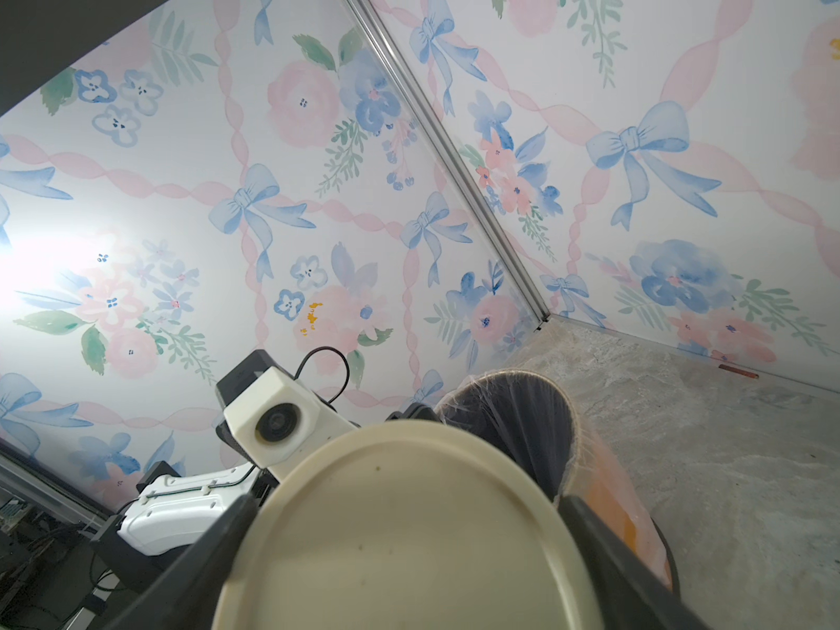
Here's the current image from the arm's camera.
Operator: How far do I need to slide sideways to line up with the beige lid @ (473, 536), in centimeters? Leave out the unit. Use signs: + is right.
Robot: 1.2
